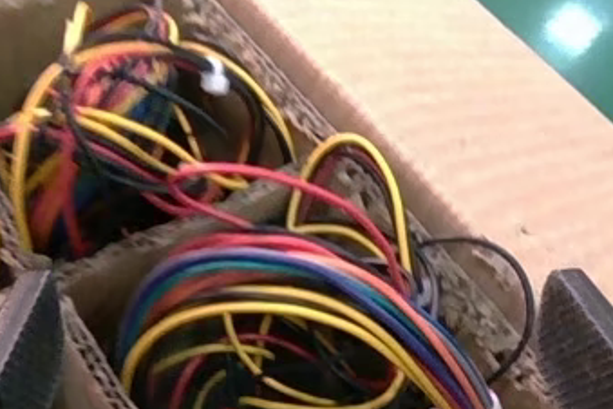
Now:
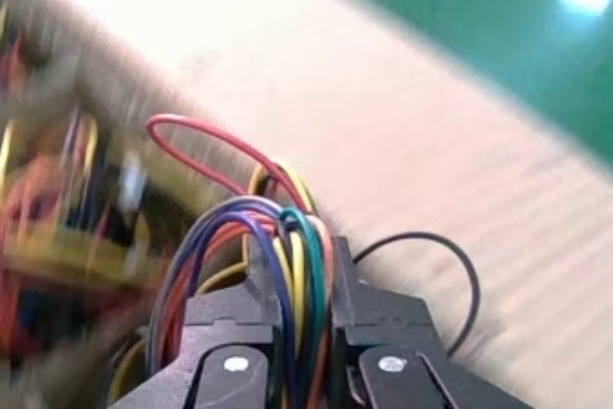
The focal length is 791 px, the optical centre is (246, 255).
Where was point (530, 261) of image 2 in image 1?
[606, 239]
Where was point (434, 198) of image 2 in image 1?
[505, 162]
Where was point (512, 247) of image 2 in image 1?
[586, 223]
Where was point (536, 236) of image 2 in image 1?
[601, 221]
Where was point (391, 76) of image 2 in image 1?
[460, 41]
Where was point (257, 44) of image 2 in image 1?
out of view
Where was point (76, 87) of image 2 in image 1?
out of view
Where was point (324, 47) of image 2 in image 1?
out of view
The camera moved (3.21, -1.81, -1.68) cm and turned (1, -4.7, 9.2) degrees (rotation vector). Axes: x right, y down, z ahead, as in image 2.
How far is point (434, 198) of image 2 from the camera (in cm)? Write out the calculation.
Same point in image 1: (505, 162)
Lens distortion: small
With the camera's turn undone = (505, 162) rotated by (-1, 4.7, -9.2) degrees = (560, 127)
Parallax in x = 560 - 434 = 126 px
Pixels from centre = 560 - 246 = 314 px
Depth = (focal length * move right - pixels from centre * move ahead) / parallax = (791 * 3.21 - 314 * (-1.68)) / 126 = (2539.11 - (-527.52)) / 126 = 3066.63 / 126 = 24.3 cm
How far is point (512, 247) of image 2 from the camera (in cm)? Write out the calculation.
Same point in image 1: (586, 223)
Lens distortion: small
With the camera's turn undone = (586, 223) rotated by (-1, 4.7, -9.2) degrees = (656, 174)
Parallax in x = 656 - 512 = 144 px
Pixels from centre = 656 - 246 = 410 px
Depth = (focal length * move right - pixels from centre * move ahead) / parallax = (791 * 3.21 - 410 * (-1.68)) / 144 = (2539.11 - (-688.8)) / 144 = 3227.91 / 144 = 22.4 cm
